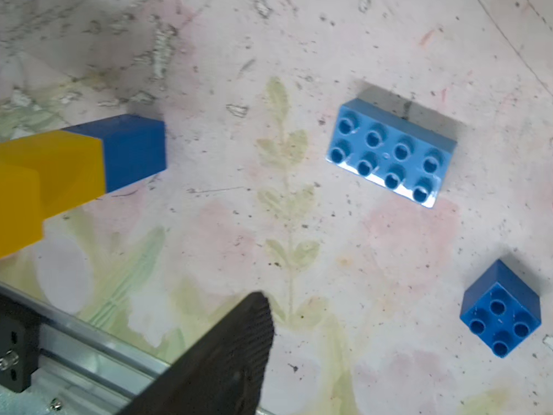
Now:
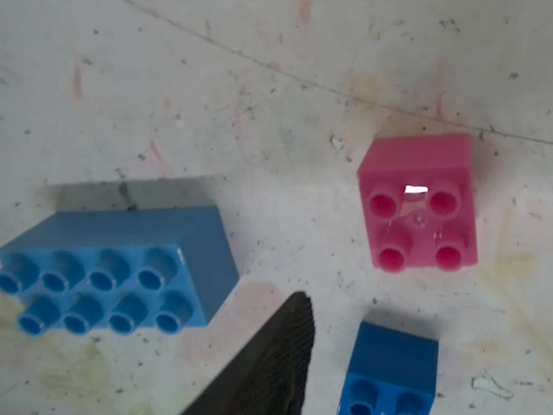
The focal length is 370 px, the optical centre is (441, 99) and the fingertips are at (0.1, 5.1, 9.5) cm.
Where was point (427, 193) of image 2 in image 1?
out of view
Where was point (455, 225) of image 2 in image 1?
out of view
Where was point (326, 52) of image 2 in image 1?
out of view
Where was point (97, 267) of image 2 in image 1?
[400, 143]
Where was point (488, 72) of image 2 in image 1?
out of view
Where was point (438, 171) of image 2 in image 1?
out of view
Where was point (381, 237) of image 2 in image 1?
out of view
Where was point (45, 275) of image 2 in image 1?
[369, 132]
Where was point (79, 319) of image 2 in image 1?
[368, 166]
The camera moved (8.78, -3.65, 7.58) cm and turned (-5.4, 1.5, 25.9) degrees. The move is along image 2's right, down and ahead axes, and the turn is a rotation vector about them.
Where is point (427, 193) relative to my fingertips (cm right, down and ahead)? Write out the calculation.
In image 1: out of view, so can't triangulate
Depth ≈ 9.7 cm
Right of the camera ≈ -0.4 cm
Down from the camera ≈ 2.3 cm
From the fingertips = (right, down, depth) - fingertips = (-0.4, 2.3, 9.7) - (0.1, 5.1, 9.5) = (-0.5, -2.8, 0.2) cm
Would the fingertips close on that exact spot? no
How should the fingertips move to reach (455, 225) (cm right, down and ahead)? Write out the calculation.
In image 1: out of view, so can't triangulate
Depth ≈ 10.4 cm
Right of the camera ≈ 0.4 cm
Down from the camera ≈ 3.3 cm
From the fingertips = (right, down, depth) - fingertips = (0.4, 3.3, 10.4) - (0.1, 5.1, 9.5) = (0.3, -1.8, 0.9) cm
Would the fingertips close on that exact spot? no
